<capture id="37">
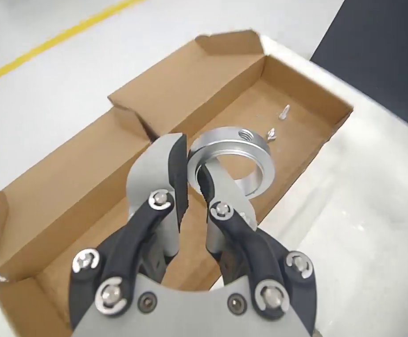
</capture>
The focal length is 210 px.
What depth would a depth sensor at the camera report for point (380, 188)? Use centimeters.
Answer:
42.6 centimeters
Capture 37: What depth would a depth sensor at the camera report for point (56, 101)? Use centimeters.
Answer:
128.0 centimeters
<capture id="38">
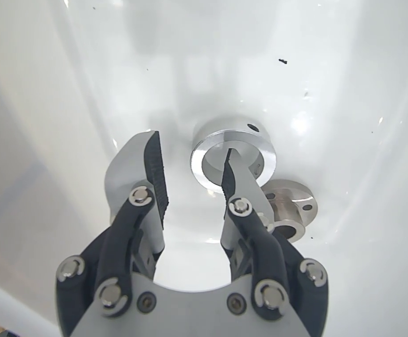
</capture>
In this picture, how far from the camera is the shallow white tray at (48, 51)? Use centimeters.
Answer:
10.3 centimeters
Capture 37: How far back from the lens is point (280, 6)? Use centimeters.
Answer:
177.9 centimeters
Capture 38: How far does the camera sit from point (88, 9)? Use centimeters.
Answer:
9.0 centimeters
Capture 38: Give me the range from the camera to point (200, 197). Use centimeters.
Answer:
16.7 centimeters
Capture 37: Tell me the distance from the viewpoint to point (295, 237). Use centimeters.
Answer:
38.5 centimeters
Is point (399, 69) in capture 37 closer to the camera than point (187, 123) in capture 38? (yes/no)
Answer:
no
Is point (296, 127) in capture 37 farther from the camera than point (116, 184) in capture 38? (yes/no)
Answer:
yes
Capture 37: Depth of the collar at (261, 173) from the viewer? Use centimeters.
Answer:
13.3 centimeters
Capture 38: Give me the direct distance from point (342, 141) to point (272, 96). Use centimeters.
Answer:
5.6 centimeters
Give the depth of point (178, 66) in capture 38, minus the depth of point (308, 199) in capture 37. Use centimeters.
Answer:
-30.7 centimeters
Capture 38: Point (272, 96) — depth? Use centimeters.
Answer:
11.4 centimeters
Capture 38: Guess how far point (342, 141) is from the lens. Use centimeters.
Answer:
13.2 centimeters
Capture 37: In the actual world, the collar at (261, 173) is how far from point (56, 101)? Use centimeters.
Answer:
158.3 centimeters
